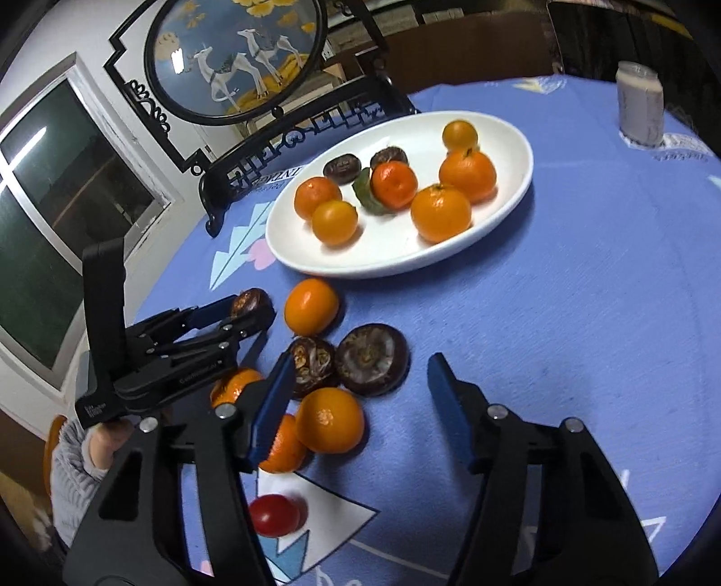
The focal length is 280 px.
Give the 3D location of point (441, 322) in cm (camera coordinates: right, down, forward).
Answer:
(4.8, 2.2, 16.0)

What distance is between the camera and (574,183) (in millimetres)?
172

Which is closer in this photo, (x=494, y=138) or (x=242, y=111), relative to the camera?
(x=494, y=138)

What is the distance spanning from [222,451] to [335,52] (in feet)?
4.351

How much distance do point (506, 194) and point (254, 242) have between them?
0.931 feet

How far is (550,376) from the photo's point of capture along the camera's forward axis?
0.111 meters

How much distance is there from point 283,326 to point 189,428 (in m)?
0.151

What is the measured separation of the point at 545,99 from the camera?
26.9 centimetres

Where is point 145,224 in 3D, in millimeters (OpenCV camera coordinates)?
(-1063, -303, 1038)

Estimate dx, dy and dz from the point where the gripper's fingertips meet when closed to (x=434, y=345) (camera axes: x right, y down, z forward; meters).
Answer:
(0.041, -0.003, 0.024)

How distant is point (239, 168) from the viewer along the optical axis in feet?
1.380

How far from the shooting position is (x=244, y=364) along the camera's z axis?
20.8 centimetres

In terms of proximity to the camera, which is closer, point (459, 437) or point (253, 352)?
point (459, 437)

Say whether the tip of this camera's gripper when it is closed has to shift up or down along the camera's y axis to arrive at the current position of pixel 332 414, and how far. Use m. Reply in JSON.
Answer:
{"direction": "down", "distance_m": 0.025}

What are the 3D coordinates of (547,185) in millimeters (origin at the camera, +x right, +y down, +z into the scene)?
(158, -85, 184)

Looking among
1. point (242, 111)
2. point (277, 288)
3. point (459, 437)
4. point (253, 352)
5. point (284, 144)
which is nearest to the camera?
point (459, 437)

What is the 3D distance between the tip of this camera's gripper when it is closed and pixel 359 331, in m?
0.026

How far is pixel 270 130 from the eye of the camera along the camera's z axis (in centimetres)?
38.1

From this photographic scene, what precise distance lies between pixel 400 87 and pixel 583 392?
1175mm

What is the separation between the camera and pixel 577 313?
0.121 m

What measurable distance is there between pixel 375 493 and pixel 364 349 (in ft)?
0.263

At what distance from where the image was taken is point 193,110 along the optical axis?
32.5 cm

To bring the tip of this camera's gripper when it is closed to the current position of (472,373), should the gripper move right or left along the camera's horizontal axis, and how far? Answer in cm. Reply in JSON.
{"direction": "right", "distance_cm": 5.8}

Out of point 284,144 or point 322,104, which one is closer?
point 322,104

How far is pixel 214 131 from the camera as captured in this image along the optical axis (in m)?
1.156

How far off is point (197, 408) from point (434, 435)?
20.0 cm

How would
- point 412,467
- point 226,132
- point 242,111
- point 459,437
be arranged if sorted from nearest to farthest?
point 459,437 < point 412,467 < point 242,111 < point 226,132
